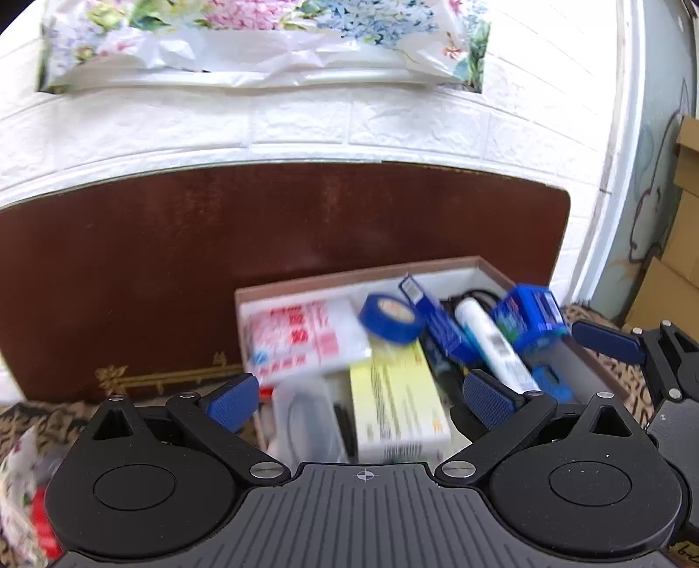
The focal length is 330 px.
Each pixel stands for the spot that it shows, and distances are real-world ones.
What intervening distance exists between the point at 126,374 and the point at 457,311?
380mm

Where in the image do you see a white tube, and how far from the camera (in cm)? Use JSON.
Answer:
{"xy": [491, 341], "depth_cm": 27.3}

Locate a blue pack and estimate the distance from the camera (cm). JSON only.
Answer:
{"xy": [530, 316], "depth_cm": 27.0}

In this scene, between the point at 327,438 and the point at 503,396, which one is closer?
the point at 503,396

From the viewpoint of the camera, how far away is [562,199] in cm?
43.4

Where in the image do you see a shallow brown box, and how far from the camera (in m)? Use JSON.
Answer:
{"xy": [362, 275], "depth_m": 0.345}

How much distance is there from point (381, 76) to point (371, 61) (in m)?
0.021

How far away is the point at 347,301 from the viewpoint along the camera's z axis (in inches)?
11.95

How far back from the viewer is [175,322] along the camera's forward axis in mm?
300

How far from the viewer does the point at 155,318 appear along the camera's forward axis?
28.8 centimetres

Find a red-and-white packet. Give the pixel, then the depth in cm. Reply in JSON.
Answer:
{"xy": [302, 338], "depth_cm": 26.6}

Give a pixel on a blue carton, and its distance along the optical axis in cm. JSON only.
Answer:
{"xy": [441, 323], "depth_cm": 28.3}

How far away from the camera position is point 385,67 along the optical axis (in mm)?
261

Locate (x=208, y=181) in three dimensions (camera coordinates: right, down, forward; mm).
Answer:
(-134, -100, 251)

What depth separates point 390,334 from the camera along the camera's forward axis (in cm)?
27.0

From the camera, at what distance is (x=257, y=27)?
187mm

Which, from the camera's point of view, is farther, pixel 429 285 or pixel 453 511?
pixel 429 285

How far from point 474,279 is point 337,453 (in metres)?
0.283

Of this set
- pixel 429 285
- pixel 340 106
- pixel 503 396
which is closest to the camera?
pixel 503 396

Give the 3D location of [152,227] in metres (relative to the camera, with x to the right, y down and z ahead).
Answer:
(-0.190, -0.062, 0.247)

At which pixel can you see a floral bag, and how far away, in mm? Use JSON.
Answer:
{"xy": [261, 39], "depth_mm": 197}

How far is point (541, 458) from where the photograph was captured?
5.7 cm

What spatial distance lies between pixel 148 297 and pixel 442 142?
1.215 ft
